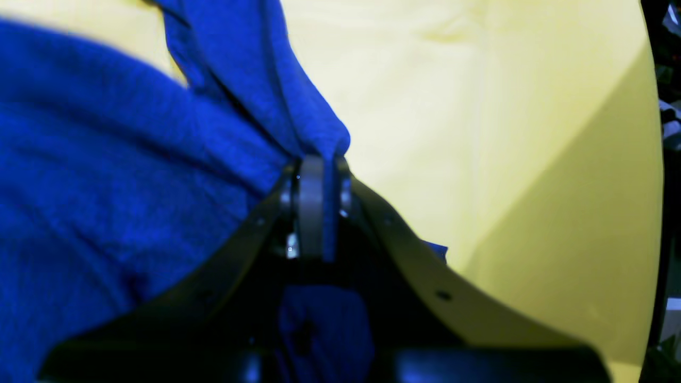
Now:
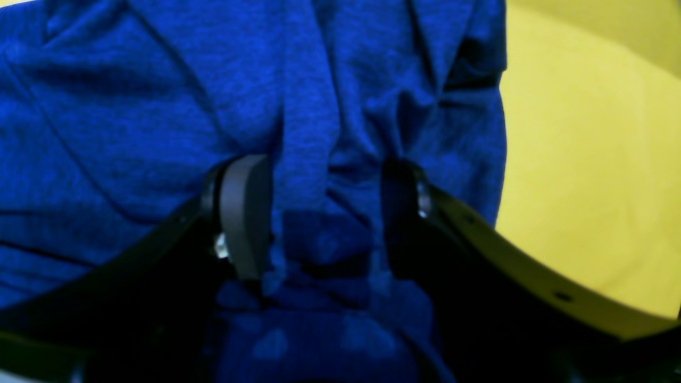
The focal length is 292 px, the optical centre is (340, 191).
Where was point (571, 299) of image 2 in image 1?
on the gripper
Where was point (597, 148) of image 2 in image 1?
out of view
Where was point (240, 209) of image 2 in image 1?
moved
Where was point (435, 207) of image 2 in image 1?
on the gripper
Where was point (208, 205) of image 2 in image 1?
on the gripper
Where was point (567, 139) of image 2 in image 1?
out of view
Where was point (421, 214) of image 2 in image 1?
on the gripper
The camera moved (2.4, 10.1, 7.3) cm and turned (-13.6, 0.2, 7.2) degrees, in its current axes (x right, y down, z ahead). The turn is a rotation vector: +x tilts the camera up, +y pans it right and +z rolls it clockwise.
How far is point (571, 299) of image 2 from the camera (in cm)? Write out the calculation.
Match in image 1: it moves with the camera, so can't triangulate
Depth by eye ≈ 5.2 cm
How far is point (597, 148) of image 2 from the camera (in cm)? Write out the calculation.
Match in image 1: out of view, so can't triangulate
Depth by eye ≈ 12.6 cm
